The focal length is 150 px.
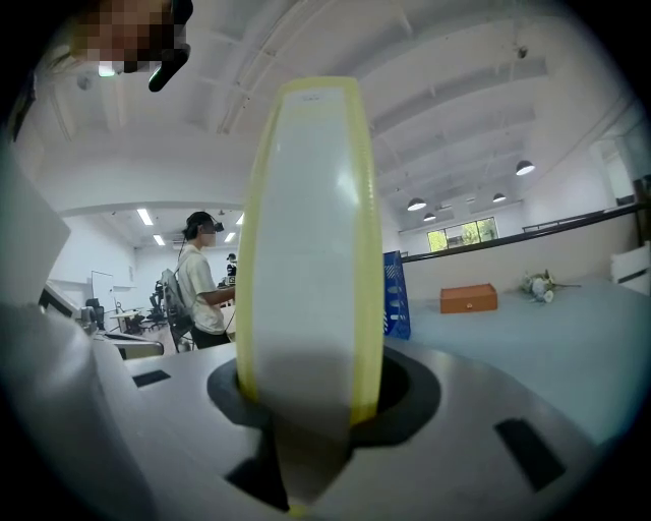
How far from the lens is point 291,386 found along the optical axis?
0.164 feet

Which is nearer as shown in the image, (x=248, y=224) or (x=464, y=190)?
(x=248, y=224)

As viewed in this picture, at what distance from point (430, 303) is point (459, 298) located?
0.693ft

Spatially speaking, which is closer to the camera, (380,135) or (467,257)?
(467,257)

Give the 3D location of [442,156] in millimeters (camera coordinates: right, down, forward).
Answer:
(3081, -2675, 3062)

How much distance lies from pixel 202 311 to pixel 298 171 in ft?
3.582

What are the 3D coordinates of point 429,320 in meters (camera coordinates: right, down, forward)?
(0.434, 0.267, 0.551)

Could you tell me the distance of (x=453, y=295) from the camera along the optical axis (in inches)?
22.04

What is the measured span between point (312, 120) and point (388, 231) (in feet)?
21.113

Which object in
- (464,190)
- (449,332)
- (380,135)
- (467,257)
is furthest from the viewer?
(464,190)

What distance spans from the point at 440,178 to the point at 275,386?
5.815 metres

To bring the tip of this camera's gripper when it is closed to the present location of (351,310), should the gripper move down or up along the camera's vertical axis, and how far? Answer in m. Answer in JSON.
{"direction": "up", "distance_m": 0.034}

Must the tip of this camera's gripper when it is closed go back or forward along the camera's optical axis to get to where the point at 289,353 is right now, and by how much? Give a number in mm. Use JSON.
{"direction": "back", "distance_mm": 55}

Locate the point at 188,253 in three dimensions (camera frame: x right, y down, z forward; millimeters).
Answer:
(-875, -19, 780)

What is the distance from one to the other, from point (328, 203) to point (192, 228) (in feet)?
4.123

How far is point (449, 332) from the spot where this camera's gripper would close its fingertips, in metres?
0.571

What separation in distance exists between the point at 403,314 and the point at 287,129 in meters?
0.550

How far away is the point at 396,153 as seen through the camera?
10.758ft

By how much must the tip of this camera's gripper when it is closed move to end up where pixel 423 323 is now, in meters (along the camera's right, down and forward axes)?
(0.407, 0.221, 0.440)

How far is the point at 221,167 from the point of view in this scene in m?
2.098

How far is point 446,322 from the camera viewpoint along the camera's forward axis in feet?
1.598

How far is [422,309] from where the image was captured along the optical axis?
67.1 cm

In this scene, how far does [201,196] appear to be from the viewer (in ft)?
6.440

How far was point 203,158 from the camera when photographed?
6.177 feet

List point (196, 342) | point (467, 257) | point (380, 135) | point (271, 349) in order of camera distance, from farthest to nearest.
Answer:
point (380, 135) → point (196, 342) → point (467, 257) → point (271, 349)

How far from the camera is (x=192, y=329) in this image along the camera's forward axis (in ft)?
2.410
